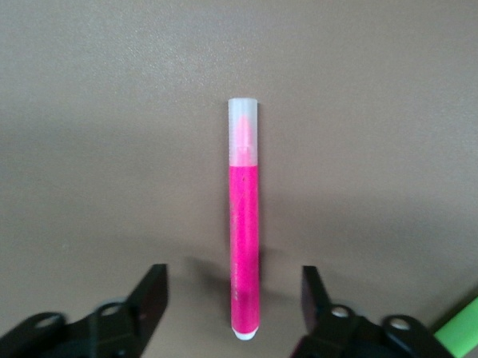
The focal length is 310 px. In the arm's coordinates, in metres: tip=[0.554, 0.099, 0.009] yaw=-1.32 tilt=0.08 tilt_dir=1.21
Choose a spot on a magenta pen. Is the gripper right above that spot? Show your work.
Magenta pen: pixel (244, 230)
Spot straight below the gripper: (238, 277)
Gap right in the image: about 0.004 m
Gap up in the image: about 0.026 m
Image right, in the arm's axes = (cos(yaw), sin(yaw)) = (cos(-1.32), sin(-1.32)) = (0.248, -0.969)
Image up, in the arm's axes = (-sin(yaw), cos(yaw)) = (0.969, 0.248)
Move = gap right * image right + gap up * image up = 0.004 * (0.248, -0.969) + 0.026 * (0.969, 0.248) = (0.026, 0.003) m
New position = tip + move = (0.554, 0.099) + (0.026, 0.003) = (0.580, 0.102) m
Length of the move = sqrt(0.026^2 + 0.003^2) = 0.026 m
Lined up (within 0.02 m)? 0.026 >= 0.02, so no
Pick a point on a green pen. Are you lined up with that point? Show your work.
Green pen: pixel (473, 321)
Spot straight below the gripper: (238, 277)
Gap right in the image: about 0.126 m
Gap up in the image: about -0.024 m
Image right, in the arm's axes = (cos(yaw), sin(yaw)) = (cos(-1.32), sin(-1.32)) = (0.248, -0.969)
Image up, in the arm's axes = (-sin(yaw), cos(yaw)) = (0.969, 0.248)
Move = gap right * image right + gap up * image up = 0.126 * (0.248, -0.969) + (-0.024) * (0.969, 0.248) = (0.008, -0.128) m
New position = tip + move = (0.554, 0.099) + (0.008, -0.128) = (0.562, -0.029) m
Length of the move = sqrt(0.008^2 + (-0.128)^2) = 0.128 m
Lined up (within 0.02 m)? 0.128 >= 0.02, so no
